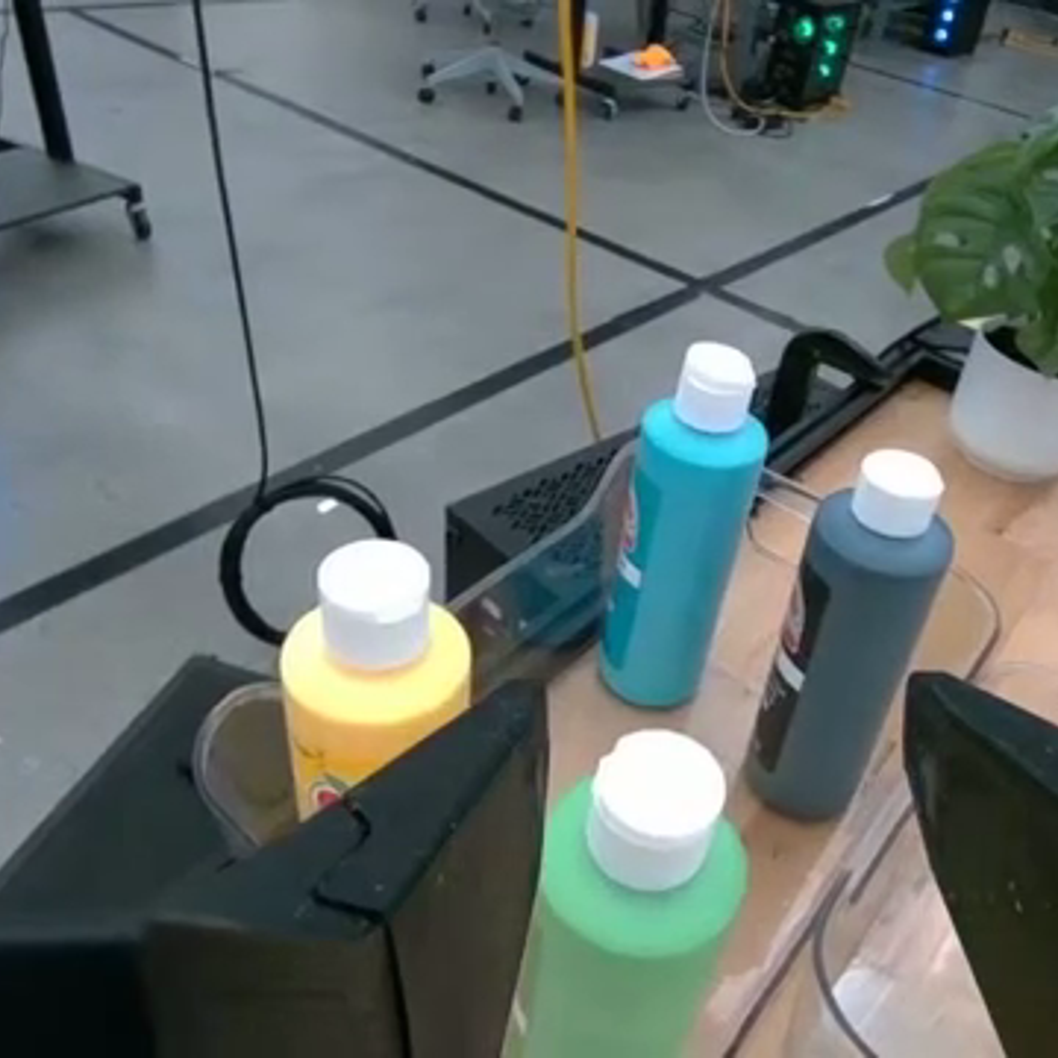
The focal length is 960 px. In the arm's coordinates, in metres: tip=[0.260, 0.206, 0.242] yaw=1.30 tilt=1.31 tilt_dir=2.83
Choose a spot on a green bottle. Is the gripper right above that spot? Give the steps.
Green bottle: at (639, 880)
Spot straight below the gripper: below the image
Error right in the image ≈ 0.004 m
Error up in the image ≈ 0.043 m
Image right, in the arm's axes = (cos(yaw), sin(yaw)) = (cos(1.30), sin(1.30)) = (0.267, 0.964)
Image up, in the arm's axes = (-sin(yaw), cos(yaw)) = (-0.964, 0.267)
Move = error right · image right + error up · image up = 0.004 · (0.267, 0.964) + 0.043 · (-0.964, 0.267) = (-0.040, 0.015) m
Target = tip + move = (0.260, 0.206) + (-0.040, 0.015) = (0.220, 0.221) m
Distance to move = √((-0.040)² + 0.015²) = 0.043 m
Lined up (within 0.02 m)? 0.043 ≥ 0.02, so no
